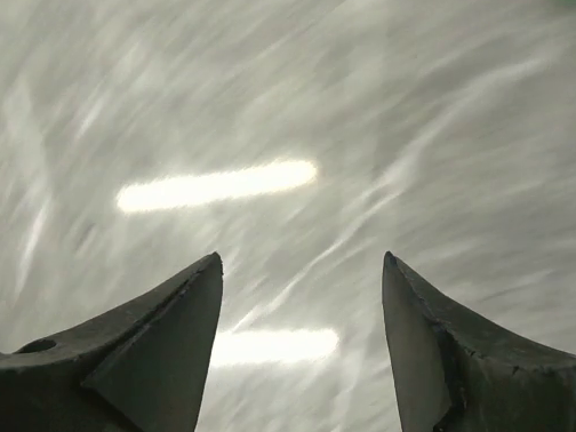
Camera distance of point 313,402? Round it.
31 cm
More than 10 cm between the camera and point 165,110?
yes
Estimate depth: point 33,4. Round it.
33 cm
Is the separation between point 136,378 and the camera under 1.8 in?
no
